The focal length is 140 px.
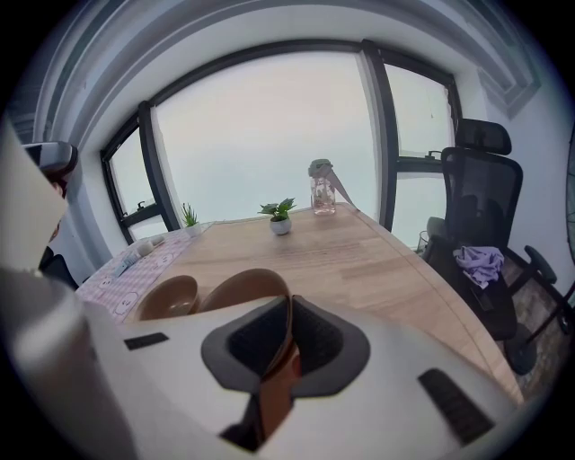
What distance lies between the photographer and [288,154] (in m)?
0.779

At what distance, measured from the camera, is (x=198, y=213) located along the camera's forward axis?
951mm

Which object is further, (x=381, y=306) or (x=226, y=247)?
(x=226, y=247)

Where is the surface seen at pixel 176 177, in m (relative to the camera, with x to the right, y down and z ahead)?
(-0.895, -0.405, 0.831)

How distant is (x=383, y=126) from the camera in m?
0.624

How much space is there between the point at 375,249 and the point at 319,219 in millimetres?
214

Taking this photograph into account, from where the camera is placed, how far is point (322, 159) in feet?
1.326

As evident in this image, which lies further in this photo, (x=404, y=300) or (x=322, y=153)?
(x=322, y=153)

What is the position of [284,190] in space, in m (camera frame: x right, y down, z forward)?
(-0.045, -0.259, 0.869)

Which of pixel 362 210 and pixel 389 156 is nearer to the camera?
pixel 389 156

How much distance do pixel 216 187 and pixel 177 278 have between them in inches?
33.61

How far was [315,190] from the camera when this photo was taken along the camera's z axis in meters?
0.446

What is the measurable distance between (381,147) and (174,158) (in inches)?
58.10

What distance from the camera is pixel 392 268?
19.5cm

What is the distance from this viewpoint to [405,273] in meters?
0.177

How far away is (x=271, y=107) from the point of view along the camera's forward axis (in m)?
0.656

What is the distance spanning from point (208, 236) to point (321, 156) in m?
0.764
